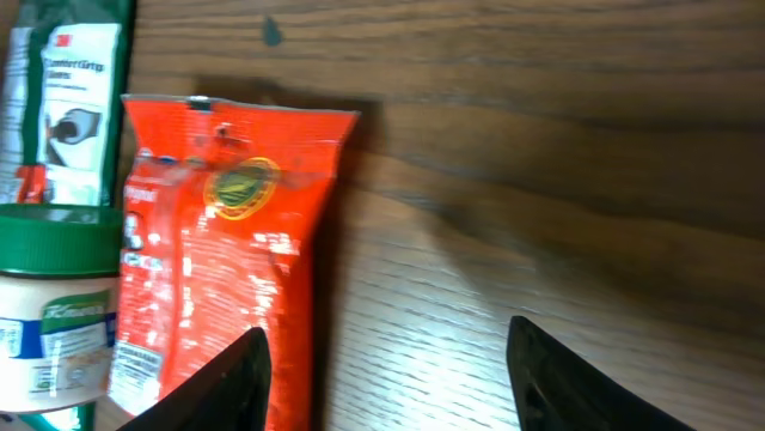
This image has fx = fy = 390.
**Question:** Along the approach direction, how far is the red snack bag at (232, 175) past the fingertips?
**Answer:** 6.6 cm ahead.

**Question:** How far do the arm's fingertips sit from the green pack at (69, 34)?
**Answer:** 27.2 cm in a straight line.

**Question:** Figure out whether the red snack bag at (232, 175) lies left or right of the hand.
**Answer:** Left, I think.

